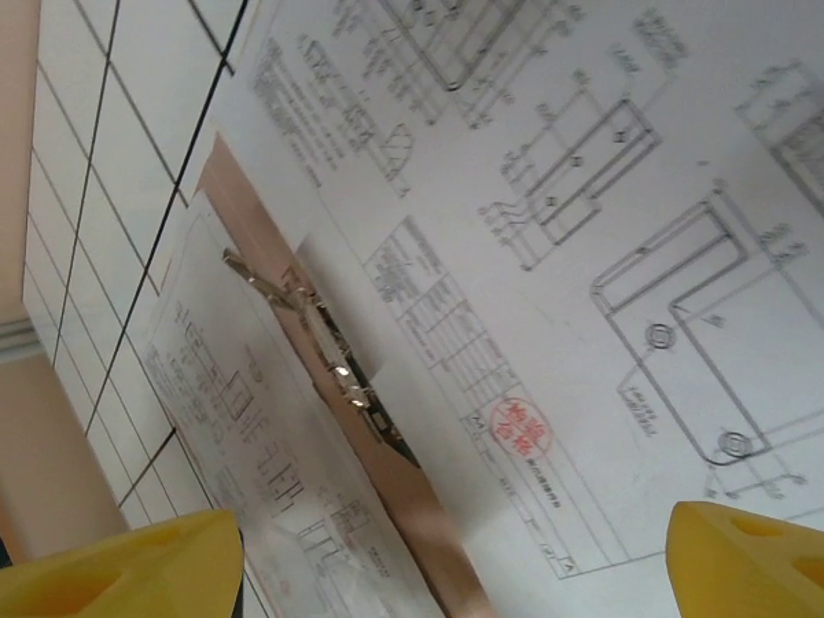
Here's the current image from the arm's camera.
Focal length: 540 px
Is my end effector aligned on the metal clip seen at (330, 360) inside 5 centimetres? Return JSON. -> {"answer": false}
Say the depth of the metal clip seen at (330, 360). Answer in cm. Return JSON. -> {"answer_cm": 26.6}
